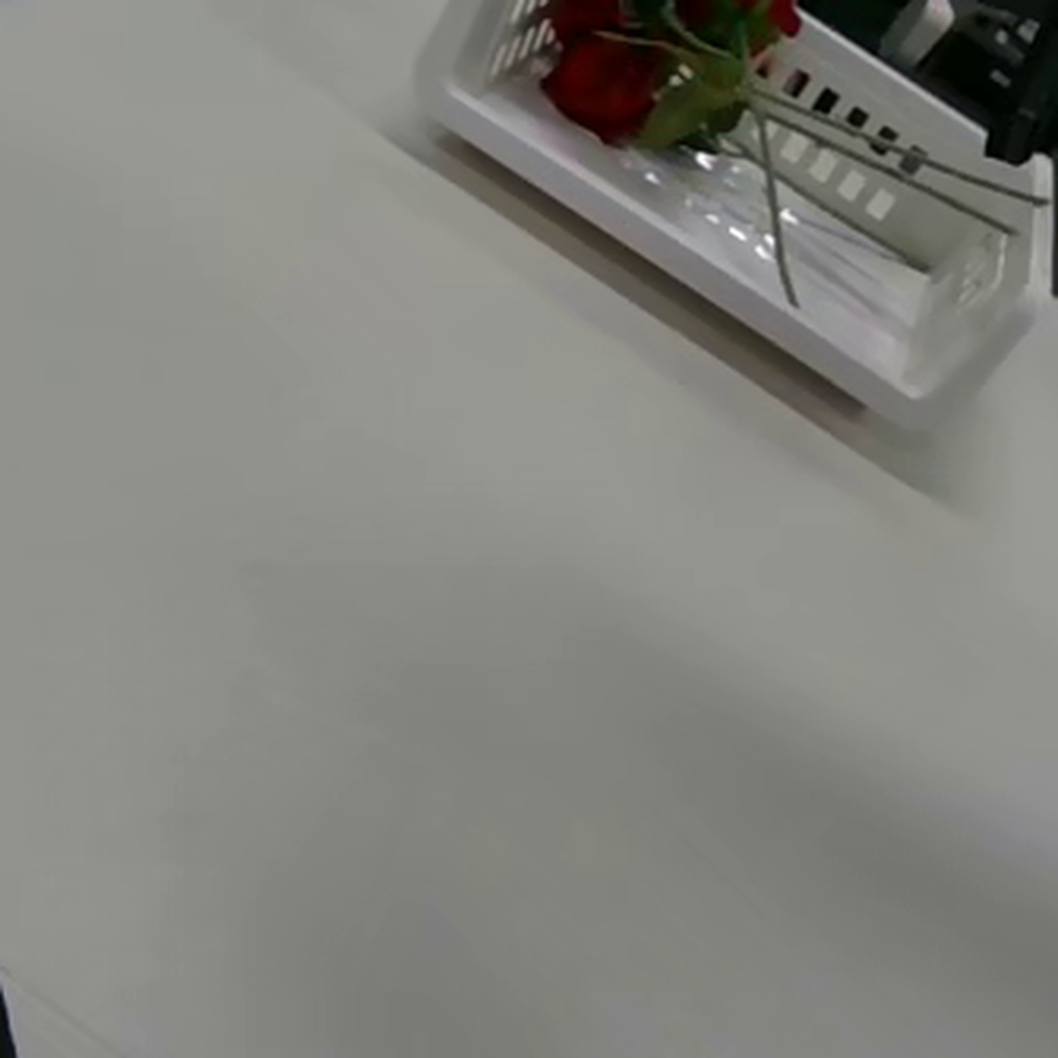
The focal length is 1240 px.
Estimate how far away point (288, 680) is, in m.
0.414
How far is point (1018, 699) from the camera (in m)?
0.592
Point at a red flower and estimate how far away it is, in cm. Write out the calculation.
Pixel: (611, 93)
Edges: (560, 53), (650, 106)
Size in the image = sqrt((650 - 560)**2 + (106 - 53)**2) = 104 px
Physical size ~ 6.7 cm
Distance = focal length * physical size / size in the image = 1240 * 6.7 / 104 = 79.9 cm
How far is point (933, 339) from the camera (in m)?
0.764
